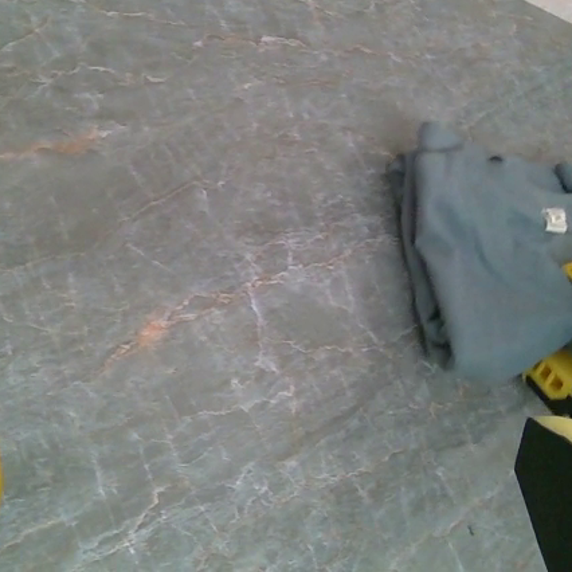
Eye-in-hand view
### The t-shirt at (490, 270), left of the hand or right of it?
right

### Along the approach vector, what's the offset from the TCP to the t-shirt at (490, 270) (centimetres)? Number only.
23.8

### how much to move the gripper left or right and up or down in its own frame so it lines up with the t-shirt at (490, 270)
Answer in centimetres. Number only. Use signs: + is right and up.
15.3, -9.0

